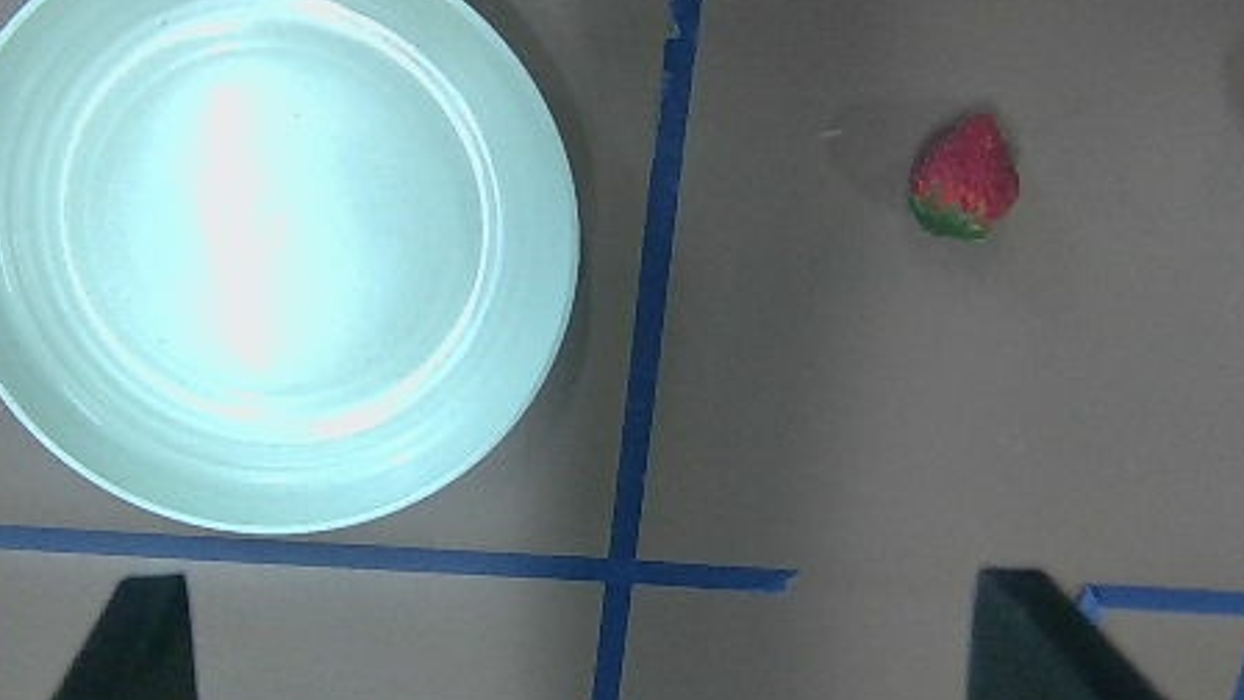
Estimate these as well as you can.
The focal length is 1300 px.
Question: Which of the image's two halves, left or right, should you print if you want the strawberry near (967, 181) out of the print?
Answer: Left.

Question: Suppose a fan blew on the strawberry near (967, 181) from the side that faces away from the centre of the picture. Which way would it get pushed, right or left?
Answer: Left.

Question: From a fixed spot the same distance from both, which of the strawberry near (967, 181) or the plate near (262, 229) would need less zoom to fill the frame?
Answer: The plate.

